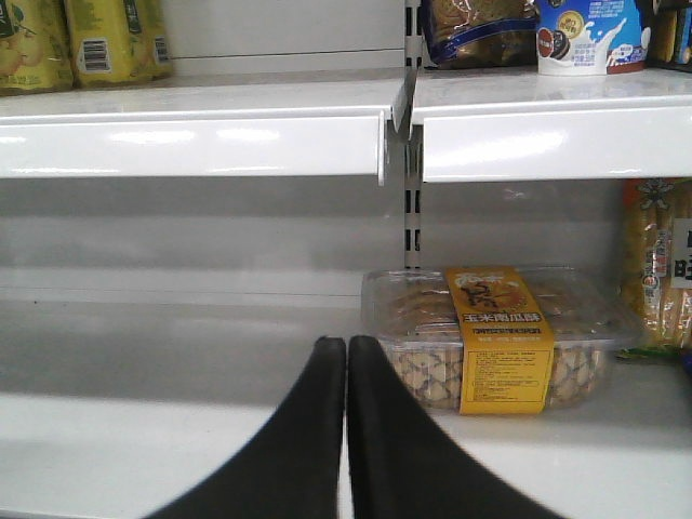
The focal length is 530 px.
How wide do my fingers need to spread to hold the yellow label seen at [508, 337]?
0.072 metres

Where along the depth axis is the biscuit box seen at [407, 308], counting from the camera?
0.506 metres

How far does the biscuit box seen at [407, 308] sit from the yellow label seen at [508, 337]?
0.102 metres

